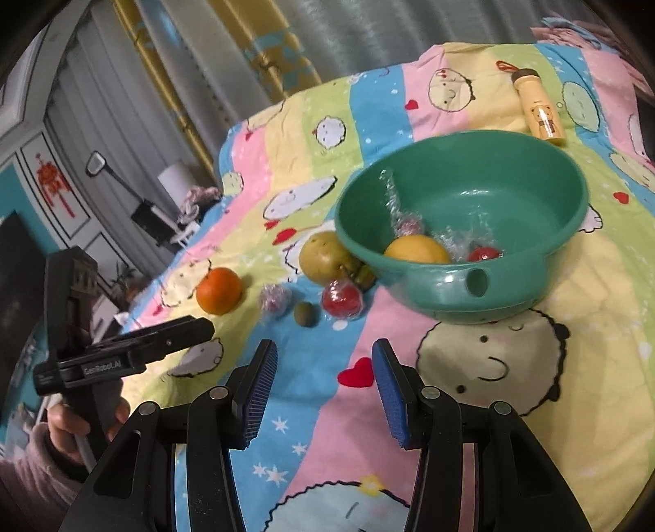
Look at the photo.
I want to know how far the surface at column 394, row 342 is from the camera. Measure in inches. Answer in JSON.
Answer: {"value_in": 6.9}
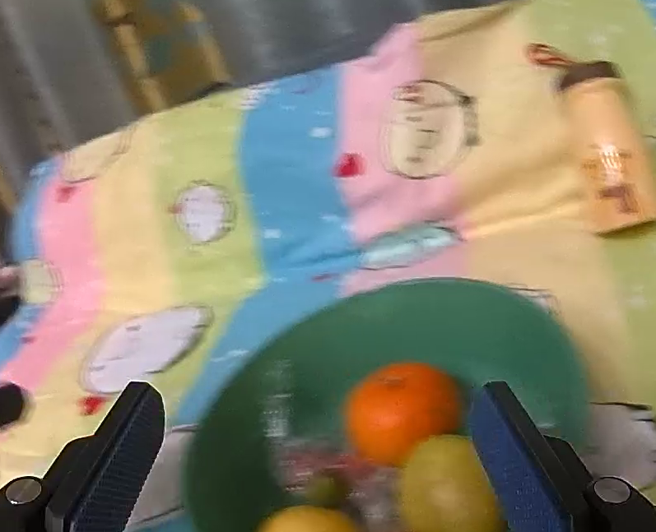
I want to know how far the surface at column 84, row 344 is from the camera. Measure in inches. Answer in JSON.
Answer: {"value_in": 23.2}
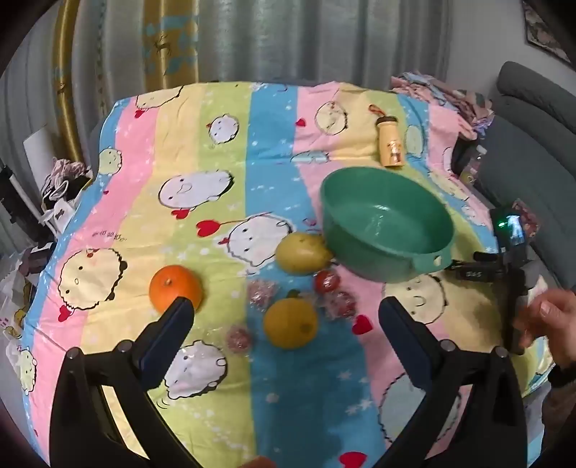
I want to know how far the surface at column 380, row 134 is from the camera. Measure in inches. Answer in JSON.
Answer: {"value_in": 20.4}
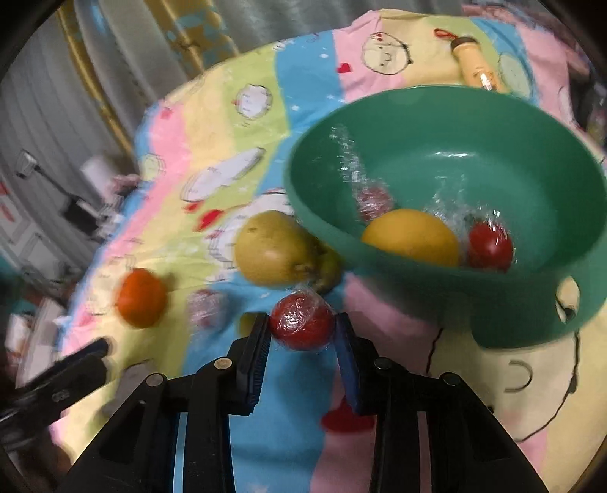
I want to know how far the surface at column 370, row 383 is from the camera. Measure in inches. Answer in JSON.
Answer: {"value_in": 2.7}
